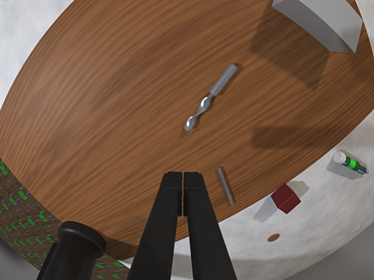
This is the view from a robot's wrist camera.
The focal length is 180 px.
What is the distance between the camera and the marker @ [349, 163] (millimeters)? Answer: That's 200 millimeters.
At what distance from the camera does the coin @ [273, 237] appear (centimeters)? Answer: Its depth is about 27.7 centimeters.
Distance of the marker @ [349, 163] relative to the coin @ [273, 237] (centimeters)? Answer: I'd say 18.7 centimeters.
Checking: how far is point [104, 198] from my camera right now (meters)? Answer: Point [104, 198] sits about 0.215 meters away.
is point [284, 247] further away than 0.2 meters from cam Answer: yes
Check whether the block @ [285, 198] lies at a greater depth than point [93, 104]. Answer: yes
